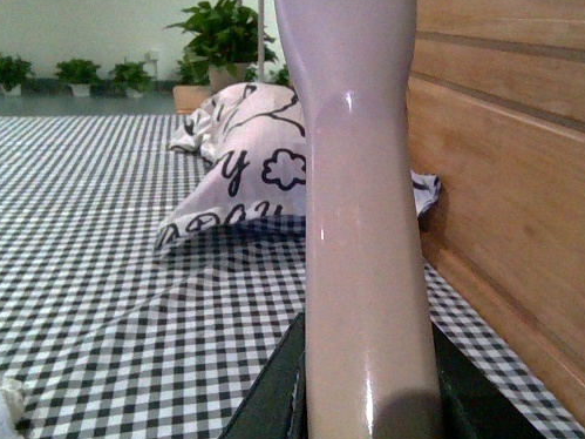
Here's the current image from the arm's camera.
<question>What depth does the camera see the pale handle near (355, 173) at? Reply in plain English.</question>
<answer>Relative to the camera, the pale handle near (355, 173) sits at a depth of 10 centimetres.</answer>
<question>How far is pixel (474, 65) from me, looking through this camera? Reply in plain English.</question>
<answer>The distance between the lens and pixel (474, 65) is 60 centimetres.</answer>
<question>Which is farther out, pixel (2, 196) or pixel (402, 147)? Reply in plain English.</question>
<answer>Between pixel (402, 147) and pixel (2, 196), the one that lies farther from the camera is pixel (2, 196).</answer>
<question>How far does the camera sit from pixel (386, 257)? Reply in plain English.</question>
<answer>The camera sees pixel (386, 257) at a depth of 9 centimetres.</answer>
